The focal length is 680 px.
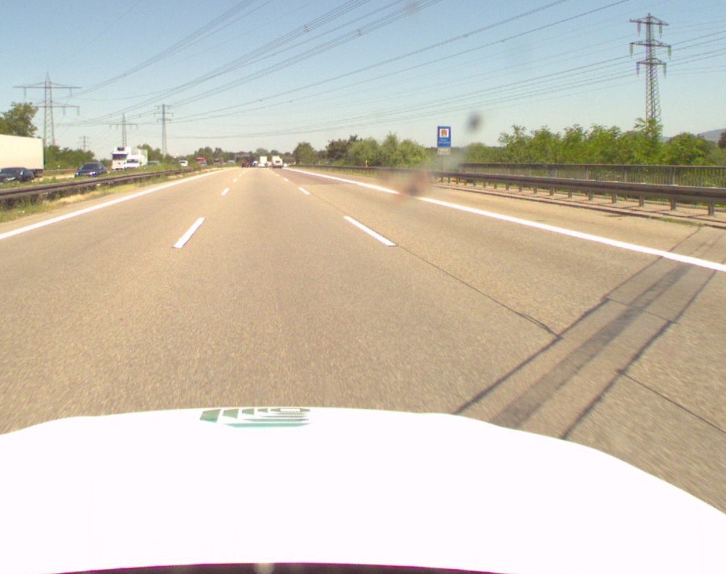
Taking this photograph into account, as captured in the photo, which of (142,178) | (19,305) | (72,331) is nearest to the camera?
(72,331)

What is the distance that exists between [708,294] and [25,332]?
6.96m

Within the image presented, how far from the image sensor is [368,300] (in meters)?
7.38

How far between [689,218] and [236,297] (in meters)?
11.8

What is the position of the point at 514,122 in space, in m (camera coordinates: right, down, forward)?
(8.63, -9.52, 40.62)

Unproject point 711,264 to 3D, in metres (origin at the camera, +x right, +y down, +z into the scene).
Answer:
(4.50, -0.39, 10.03)

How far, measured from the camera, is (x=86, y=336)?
5692 mm

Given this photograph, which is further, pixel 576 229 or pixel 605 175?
pixel 605 175

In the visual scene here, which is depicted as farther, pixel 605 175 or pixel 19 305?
pixel 605 175

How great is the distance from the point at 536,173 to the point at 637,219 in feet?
37.6

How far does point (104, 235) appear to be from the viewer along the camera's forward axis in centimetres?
1318

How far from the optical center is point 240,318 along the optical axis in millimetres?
6425

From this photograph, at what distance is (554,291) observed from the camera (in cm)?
802

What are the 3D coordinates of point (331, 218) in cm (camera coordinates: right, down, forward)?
(-86, -170, 1711)

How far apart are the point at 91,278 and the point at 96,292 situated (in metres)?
0.89

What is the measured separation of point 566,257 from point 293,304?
5091mm

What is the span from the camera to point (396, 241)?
41.1 ft

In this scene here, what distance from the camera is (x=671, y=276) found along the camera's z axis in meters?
9.08

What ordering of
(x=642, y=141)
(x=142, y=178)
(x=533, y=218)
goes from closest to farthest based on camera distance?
(x=533, y=218) → (x=642, y=141) → (x=142, y=178)

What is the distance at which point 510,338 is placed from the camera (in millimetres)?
6076

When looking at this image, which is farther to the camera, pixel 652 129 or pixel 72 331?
pixel 652 129

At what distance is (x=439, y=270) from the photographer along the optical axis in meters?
9.38

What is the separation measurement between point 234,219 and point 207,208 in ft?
10.7
